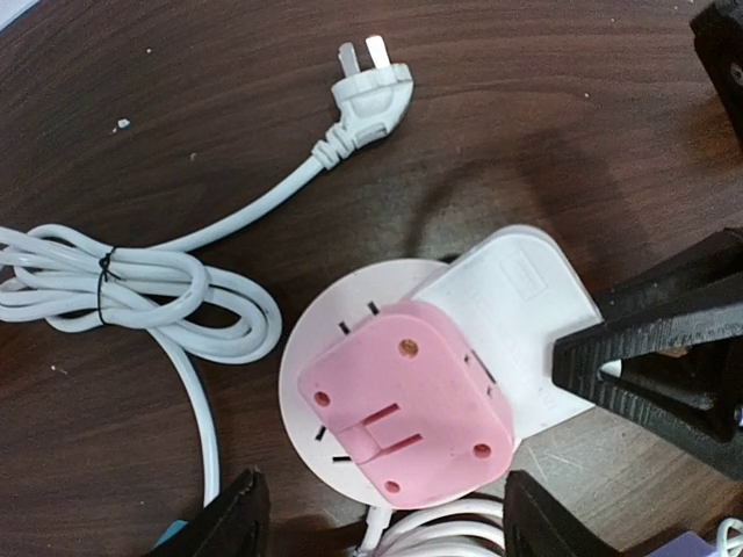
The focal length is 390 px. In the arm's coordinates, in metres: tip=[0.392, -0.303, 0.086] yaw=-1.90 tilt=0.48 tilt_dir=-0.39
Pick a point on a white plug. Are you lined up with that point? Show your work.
White plug: pixel (373, 98)
Spot straight below the gripper: (383, 462)
Gap right in the image: about -0.004 m
Gap up in the image: about 0.136 m
Image right, in the arm's axes = (cos(yaw), sin(yaw)) = (cos(-1.90), sin(-1.90)) = (-0.323, -0.946)
Image up, in the arm's axes = (-sin(yaw), cos(yaw)) = (0.946, -0.323)
Move = gap right * image right + gap up * image up = -0.004 * (-0.323, -0.946) + 0.136 * (0.946, -0.323) = (0.130, -0.040) m
Target = tip + move = (0.392, -0.303) + (0.130, -0.040) = (0.522, -0.343) m
Length of the move = sqrt(0.130^2 + (-0.040)^2) = 0.136 m
Lined up (within 0.02 m)? 0.136 >= 0.02, so no
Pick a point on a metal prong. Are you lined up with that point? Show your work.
Metal prong: pixel (346, 55)
Spot straight below the gripper: (383, 462)
Gap right in the image: about -0.015 m
Gap up in the image: about 0.155 m
Image right, in the arm's axes = (cos(yaw), sin(yaw)) = (cos(-1.90), sin(-1.90)) = (-0.323, -0.946)
Image up, in the arm's axes = (-sin(yaw), cos(yaw)) = (0.946, -0.323)
Move = gap right * image right + gap up * image up = -0.015 * (-0.323, -0.946) + 0.155 * (0.946, -0.323) = (0.151, -0.036) m
Target = tip + move = (0.392, -0.303) + (0.151, -0.036) = (0.543, -0.339) m
Length of the move = sqrt(0.151^2 + (-0.036)^2) = 0.155 m
Lined up (within 0.02 m)? 0.155 >= 0.02, so no
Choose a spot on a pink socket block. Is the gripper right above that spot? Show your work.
Pink socket block: pixel (403, 393)
Spot straight below the gripper: (383, 462)
Gap right in the image: about 0.006 m
Gap up in the image: about 0.024 m
Image right, in the arm's axes = (cos(yaw), sin(yaw)) = (cos(-1.90), sin(-1.90)) = (-0.323, -0.946)
Image up, in the arm's axes = (-sin(yaw), cos(yaw)) = (0.946, -0.323)
Move = gap right * image right + gap up * image up = 0.006 * (-0.323, -0.946) + 0.024 * (0.946, -0.323) = (0.021, -0.013) m
Target = tip + move = (0.392, -0.303) + (0.021, -0.013) = (0.413, -0.316) m
Length of the move = sqrt(0.021^2 + (-0.013)^2) = 0.025 m
Lined up (within 0.02 m)? 0.025 >= 0.02, so no
